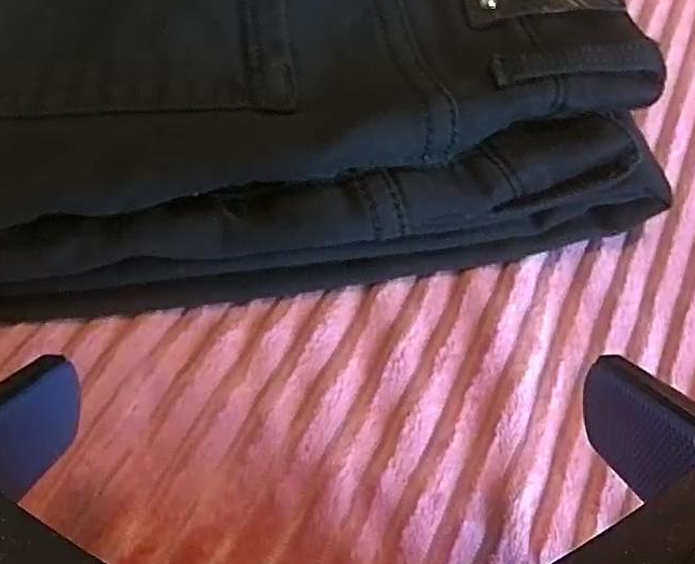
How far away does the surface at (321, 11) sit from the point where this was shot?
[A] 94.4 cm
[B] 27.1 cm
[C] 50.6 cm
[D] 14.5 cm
[B] 27.1 cm
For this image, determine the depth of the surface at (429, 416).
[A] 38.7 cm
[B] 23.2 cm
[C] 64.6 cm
[B] 23.2 cm
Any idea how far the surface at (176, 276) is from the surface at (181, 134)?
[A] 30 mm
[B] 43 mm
[B] 43 mm
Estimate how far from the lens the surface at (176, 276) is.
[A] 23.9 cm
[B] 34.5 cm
[A] 23.9 cm
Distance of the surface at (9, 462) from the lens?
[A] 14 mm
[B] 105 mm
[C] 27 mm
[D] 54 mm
[B] 105 mm
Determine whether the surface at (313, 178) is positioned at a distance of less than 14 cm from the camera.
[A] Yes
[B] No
[B] No
